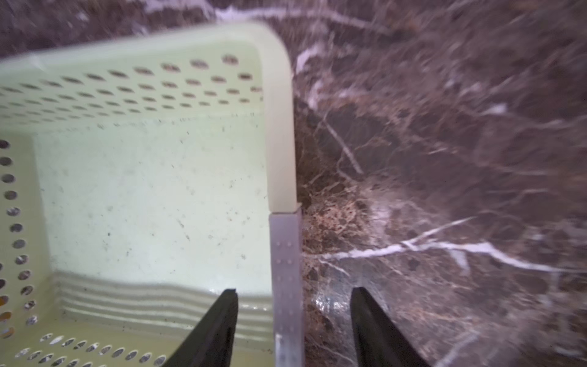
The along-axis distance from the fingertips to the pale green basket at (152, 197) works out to 9.7 cm.
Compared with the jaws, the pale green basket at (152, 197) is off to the left.
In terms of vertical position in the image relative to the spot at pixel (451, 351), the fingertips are further up.
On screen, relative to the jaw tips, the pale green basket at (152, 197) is higher.
